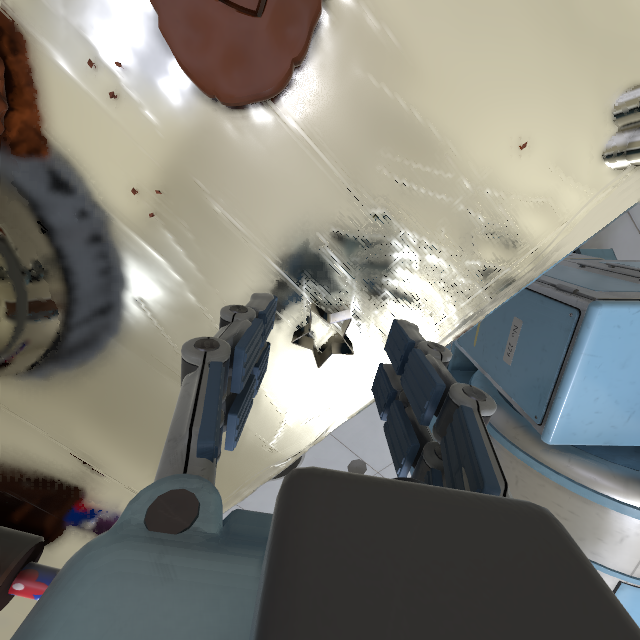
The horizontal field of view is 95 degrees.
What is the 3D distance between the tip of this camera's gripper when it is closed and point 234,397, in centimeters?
5.0

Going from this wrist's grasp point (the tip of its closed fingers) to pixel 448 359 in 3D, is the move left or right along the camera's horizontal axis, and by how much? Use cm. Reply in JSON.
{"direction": "right", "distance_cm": 5.1}

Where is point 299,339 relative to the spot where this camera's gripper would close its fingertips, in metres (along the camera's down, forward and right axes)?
(-0.008, 0.046, -0.018)

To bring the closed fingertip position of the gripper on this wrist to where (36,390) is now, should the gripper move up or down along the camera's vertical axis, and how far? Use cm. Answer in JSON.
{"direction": "down", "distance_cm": 3.3}

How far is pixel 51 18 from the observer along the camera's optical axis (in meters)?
0.141

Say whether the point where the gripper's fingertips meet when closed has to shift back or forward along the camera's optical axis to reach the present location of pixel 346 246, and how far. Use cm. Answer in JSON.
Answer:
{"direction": "forward", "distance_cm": 3.1}

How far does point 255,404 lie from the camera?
0.225 metres

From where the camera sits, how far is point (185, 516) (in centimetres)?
4.5

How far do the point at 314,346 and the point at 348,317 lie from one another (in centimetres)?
3.4

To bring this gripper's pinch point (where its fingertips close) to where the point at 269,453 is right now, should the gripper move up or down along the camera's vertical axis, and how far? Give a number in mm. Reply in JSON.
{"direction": "down", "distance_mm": 91}

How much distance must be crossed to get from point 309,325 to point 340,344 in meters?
0.026

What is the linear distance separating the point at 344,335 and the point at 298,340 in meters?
0.031

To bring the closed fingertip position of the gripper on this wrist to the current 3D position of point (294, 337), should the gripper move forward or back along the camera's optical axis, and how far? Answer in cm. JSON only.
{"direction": "forward", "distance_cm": 4.3}

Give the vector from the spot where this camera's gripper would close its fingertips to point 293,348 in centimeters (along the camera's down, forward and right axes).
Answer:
(-0.1, 5.8, -2.3)

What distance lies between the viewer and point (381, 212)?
0.562ft

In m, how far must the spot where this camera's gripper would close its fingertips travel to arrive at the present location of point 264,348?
0.035

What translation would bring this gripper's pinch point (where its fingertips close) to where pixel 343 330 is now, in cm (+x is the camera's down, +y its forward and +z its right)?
(-1.5, 4.1, 1.1)

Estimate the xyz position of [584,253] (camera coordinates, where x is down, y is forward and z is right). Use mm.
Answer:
(-184, 805, 734)

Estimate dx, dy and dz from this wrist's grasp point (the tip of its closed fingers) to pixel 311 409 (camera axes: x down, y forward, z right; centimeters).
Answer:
(4.8, 7.8, -1.1)

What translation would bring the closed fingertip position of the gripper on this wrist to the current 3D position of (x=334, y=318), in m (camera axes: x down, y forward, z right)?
(-0.022, 0.039, 0.005)
